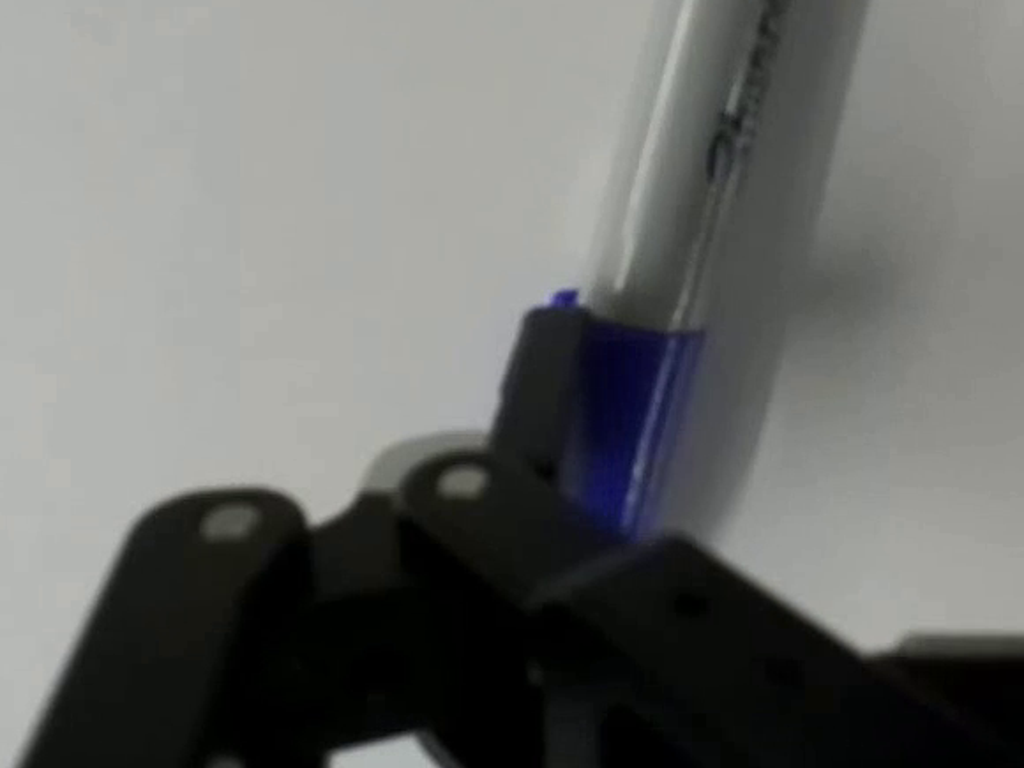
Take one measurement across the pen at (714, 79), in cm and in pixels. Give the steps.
Physical span ≈ 1.6 cm
Edges: (644, 61), (768, 94)
Span in pixels = sqrt((768 - 644)^2 + (94 - 61)^2) = 128 px
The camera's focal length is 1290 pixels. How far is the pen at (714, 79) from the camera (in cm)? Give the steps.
Depth = focal length * physical span / span in pixels = 1290 * 1.6 / 128 = 16.1 cm
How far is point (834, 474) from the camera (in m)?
0.194
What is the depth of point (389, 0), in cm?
16.6
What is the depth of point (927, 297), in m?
0.190
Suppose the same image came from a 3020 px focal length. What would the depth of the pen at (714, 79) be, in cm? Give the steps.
Depth = focal length * physical span / span in pixels = 3020 * 1.6 / 128 = 37.8 cm
